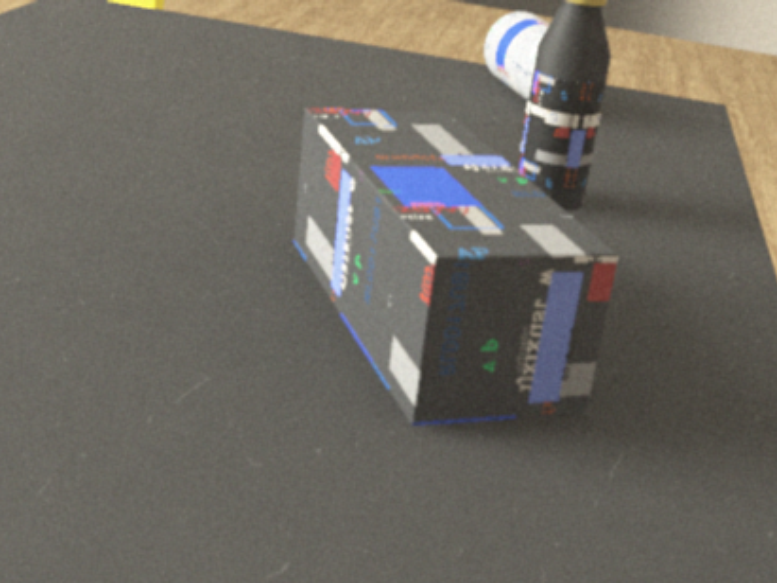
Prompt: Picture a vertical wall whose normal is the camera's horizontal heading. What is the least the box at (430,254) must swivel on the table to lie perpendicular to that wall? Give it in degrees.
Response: About 21°

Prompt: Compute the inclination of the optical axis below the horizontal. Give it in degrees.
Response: About 23°

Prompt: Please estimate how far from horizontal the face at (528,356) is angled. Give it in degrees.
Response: About 90°

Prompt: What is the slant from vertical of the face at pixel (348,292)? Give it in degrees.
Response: About 0°

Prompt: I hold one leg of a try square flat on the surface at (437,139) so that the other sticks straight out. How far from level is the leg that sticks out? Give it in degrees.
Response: About 90°

